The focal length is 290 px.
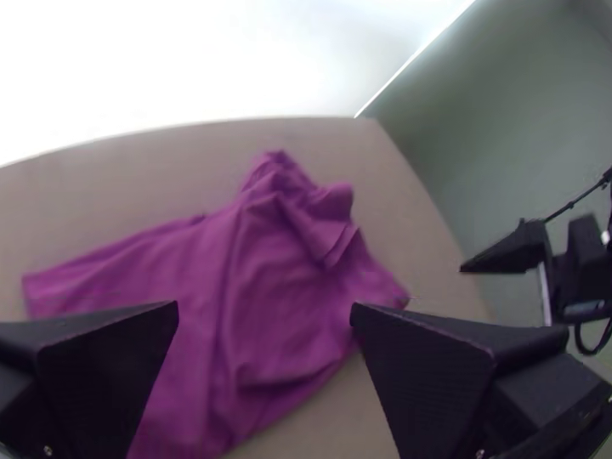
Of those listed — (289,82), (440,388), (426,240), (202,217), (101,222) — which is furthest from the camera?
(289,82)

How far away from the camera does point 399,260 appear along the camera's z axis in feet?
1.400

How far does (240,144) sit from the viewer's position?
0.345 m

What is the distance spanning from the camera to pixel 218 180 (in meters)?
0.299

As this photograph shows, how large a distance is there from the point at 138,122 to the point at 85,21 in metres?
0.250

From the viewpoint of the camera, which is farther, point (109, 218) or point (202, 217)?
point (202, 217)

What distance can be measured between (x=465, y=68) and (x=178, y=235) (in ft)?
3.123

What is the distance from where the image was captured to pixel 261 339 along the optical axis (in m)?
0.229

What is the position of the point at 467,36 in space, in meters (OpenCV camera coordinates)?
(0.536, -0.595, 0.670)

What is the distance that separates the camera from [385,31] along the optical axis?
618mm

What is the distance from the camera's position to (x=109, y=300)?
0.574 feet

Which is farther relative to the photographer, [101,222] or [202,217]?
[202,217]

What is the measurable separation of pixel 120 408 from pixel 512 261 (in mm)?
313

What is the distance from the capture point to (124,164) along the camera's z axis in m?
0.240

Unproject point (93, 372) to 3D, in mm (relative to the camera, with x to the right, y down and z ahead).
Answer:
(-46, 33, 47)

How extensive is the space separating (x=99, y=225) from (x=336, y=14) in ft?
1.955

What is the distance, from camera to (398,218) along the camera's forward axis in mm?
480

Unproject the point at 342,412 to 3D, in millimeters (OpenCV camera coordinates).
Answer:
(43, 184, 255)

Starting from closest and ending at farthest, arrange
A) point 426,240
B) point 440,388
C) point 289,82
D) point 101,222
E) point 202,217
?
point 440,388 → point 101,222 → point 202,217 → point 426,240 → point 289,82

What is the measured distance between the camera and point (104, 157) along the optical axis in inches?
9.05

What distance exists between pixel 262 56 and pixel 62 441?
62.4cm

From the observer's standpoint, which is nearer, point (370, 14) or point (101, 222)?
point (101, 222)

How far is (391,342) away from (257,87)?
630 millimetres
